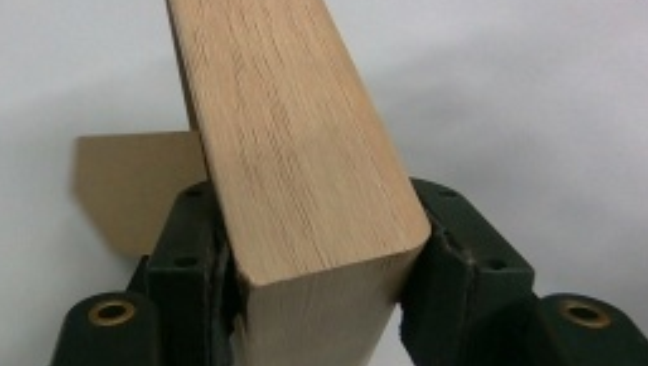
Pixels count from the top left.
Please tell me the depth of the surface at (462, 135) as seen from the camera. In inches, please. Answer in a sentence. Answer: The surface at (462, 135) lies at roughly 11.2 in from the camera.
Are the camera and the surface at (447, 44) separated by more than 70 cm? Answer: no
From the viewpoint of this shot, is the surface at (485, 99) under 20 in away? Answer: yes
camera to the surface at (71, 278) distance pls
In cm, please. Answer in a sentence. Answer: From the viewpoint of this photo, the surface at (71, 278) is 18.1 cm away.
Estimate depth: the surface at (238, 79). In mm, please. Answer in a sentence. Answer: The z-distance from the camera to the surface at (238, 79) is 82 mm.
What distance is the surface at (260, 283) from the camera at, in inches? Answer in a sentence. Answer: Along the camera's viewing axis, the surface at (260, 283) is 2.6 in out.
